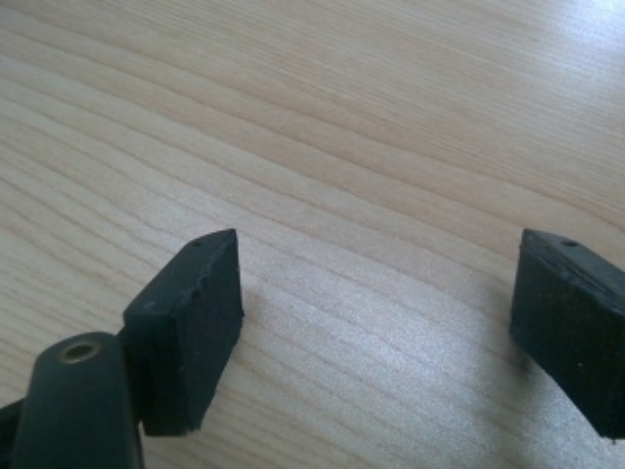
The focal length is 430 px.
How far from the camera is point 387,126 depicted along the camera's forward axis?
0.14 metres

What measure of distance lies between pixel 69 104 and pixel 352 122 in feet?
0.32

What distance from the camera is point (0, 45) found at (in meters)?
0.17

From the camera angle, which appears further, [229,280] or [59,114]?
[59,114]

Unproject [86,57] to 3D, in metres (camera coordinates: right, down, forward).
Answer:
(-0.083, -0.065, 0.162)

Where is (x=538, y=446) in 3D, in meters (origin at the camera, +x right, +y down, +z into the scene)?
(0.049, 0.047, 0.089)

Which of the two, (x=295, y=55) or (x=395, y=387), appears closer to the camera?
(x=395, y=387)

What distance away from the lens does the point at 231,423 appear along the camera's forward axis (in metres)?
0.10

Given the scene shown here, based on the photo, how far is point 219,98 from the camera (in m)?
0.15

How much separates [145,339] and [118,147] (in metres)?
0.09

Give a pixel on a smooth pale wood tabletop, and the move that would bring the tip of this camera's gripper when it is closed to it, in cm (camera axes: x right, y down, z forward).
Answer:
[338, 126], offset (-0.8, -4.2, 2.6)

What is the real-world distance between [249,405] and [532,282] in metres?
0.07

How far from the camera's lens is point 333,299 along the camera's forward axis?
0.11m

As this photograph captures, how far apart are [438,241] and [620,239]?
51mm

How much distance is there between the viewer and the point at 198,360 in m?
0.07

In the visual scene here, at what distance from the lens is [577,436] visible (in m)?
0.09

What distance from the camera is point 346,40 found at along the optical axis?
0.16 metres

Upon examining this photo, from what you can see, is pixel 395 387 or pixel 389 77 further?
pixel 389 77
